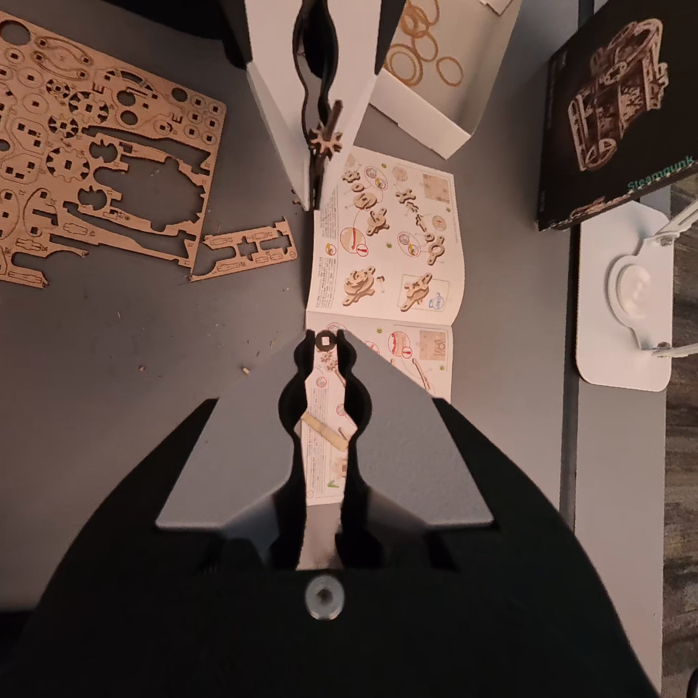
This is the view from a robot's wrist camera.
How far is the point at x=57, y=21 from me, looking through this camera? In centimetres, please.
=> 22.0 cm.
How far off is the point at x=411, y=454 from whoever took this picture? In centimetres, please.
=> 7.8 cm.
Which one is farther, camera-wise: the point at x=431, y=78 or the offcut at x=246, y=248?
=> The point at x=431, y=78.
